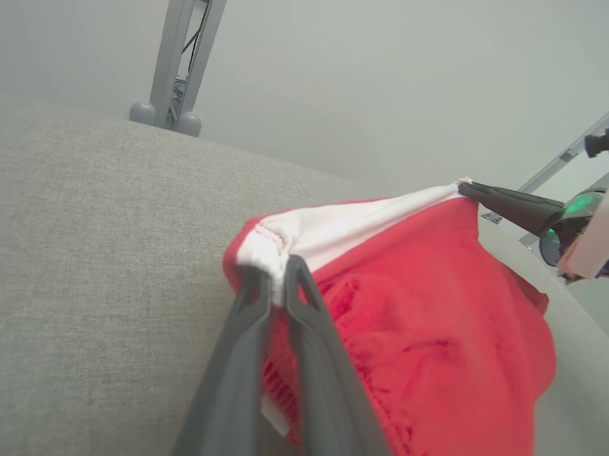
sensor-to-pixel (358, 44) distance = 54.6 centimetres
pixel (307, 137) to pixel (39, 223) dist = 56.4 centimetres
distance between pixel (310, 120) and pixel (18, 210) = 55.1 centimetres
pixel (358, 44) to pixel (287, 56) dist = 12.6 centimetres
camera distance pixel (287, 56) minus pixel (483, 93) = -16.9 centimetres
